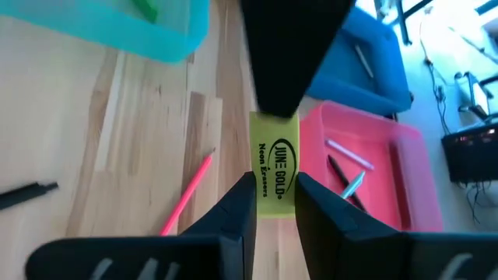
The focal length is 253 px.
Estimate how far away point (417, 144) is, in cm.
46.1
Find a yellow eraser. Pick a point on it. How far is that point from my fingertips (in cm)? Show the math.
Where the fingertips would meet: pixel (278, 183), depth: about 10.9 cm
Yellow eraser: pixel (274, 176), depth: about 10.0 cm
Ahead = object depth - fingertip depth = 10.0 - 10.9 = -0.9 cm
Right of the fingertips: about -0.3 cm
Down from the fingertips: about -0.4 cm
Distance = sqrt(ahead^2 + right^2 + down^2) = sqrt((-0.9)^2 + (-0.3)^2 + (-0.4)^2) = 1.0 cm
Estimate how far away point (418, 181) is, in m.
0.450
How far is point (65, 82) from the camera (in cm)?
25.3
